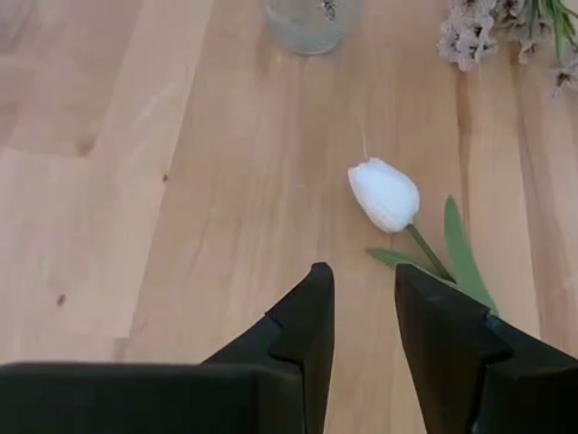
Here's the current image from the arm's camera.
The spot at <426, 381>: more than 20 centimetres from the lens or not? Nope.
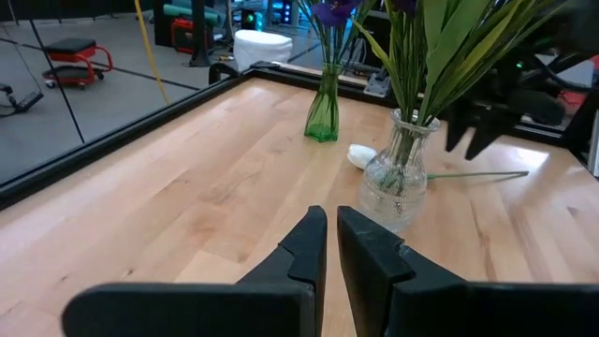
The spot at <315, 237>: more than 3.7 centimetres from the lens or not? Yep.
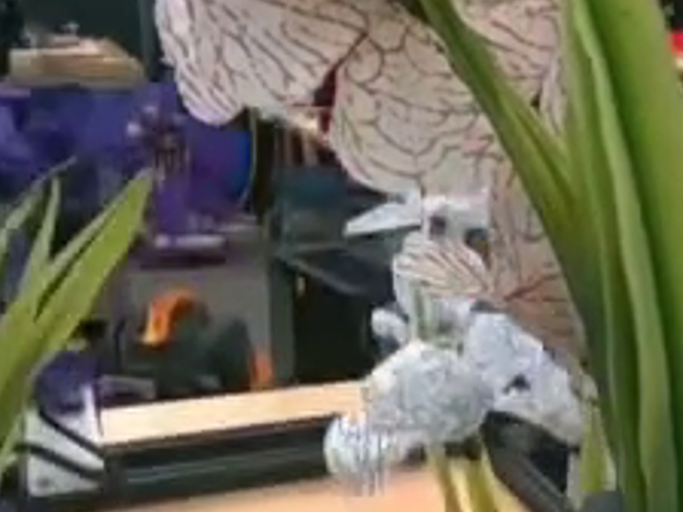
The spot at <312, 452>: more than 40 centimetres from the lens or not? Yep.
